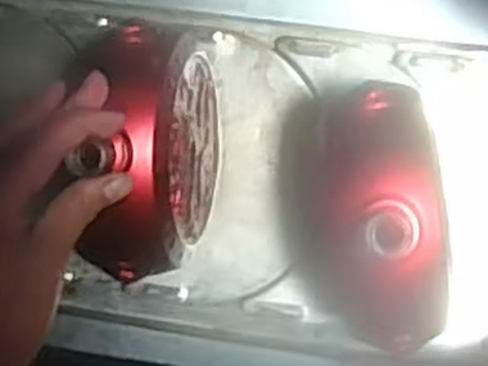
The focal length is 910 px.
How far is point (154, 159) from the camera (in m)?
0.481
